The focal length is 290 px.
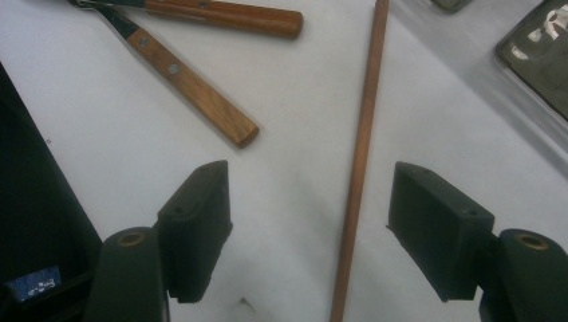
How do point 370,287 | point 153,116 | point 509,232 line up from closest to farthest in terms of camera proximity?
point 509,232, point 370,287, point 153,116

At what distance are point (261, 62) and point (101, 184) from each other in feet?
0.385

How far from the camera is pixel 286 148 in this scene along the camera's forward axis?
0.544ft

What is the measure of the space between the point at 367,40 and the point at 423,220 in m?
0.136

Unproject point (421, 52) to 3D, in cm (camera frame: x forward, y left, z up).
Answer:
(17.7, -8.4, 6.6)

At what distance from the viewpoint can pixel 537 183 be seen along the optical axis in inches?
6.12

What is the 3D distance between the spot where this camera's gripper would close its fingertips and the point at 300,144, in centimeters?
5.6

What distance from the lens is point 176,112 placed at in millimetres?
173

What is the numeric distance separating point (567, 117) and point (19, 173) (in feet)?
1.114

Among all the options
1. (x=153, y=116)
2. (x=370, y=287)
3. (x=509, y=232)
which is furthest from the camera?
(x=153, y=116)

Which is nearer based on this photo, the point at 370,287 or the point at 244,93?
the point at 370,287

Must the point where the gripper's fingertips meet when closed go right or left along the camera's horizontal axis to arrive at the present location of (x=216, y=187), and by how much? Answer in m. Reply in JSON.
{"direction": "left", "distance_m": 0.029}

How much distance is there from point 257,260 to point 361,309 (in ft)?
0.187

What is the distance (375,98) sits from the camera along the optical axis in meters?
0.171

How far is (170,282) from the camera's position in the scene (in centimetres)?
6.9

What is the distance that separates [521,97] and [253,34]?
0.535 ft

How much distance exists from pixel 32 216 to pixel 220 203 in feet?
0.565

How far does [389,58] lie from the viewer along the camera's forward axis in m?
0.176

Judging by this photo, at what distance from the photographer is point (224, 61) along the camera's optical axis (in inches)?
7.09

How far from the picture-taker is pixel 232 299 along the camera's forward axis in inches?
5.83

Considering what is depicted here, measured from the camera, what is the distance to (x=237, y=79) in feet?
0.580

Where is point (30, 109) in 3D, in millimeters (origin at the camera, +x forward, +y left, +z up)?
(177, 155, 32)

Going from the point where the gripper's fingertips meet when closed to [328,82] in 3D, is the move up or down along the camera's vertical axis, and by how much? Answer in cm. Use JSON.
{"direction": "up", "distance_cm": 5.3}

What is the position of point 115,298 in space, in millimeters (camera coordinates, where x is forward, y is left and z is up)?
(50, 29, -24)

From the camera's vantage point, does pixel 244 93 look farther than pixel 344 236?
Yes

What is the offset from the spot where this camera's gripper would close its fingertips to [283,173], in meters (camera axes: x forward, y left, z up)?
(0.050, 0.009, -0.001)

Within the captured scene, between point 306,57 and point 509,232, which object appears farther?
point 306,57
